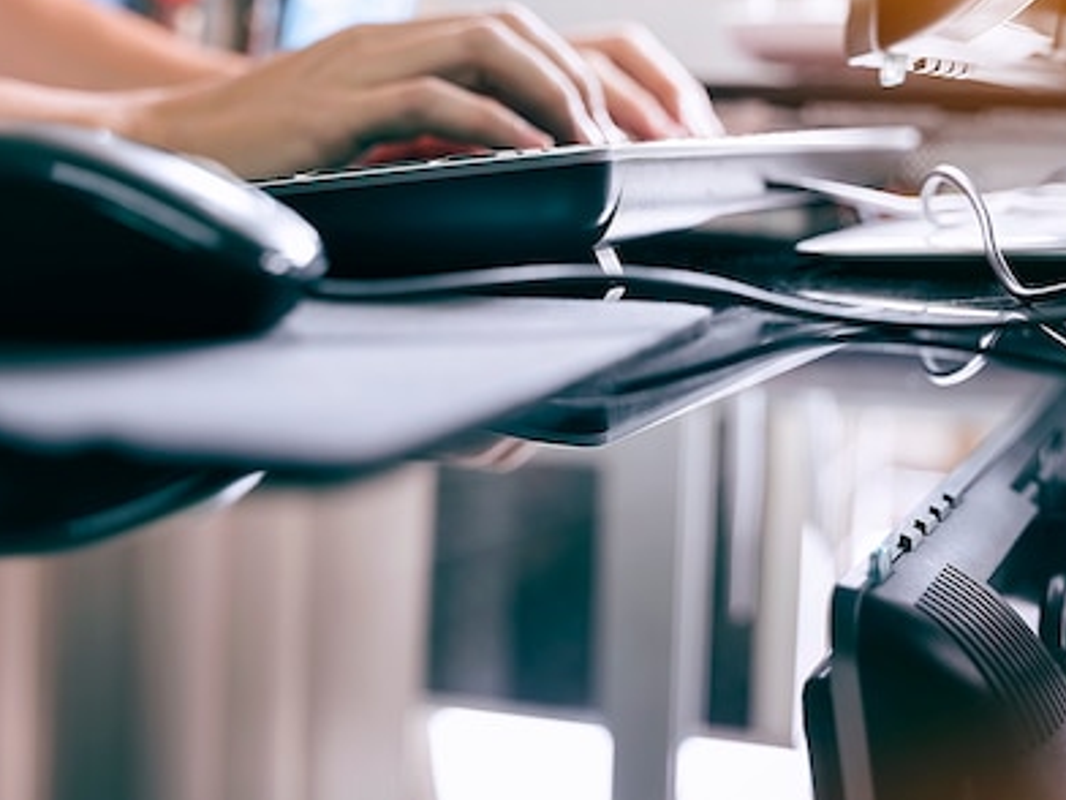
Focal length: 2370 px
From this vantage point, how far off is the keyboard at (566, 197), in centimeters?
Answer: The camera is 67.1 cm from the keyboard at (566, 197).
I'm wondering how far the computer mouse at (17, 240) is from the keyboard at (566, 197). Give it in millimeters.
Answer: Close to 190 mm.
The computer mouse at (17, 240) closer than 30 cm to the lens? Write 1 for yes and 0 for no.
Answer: 0
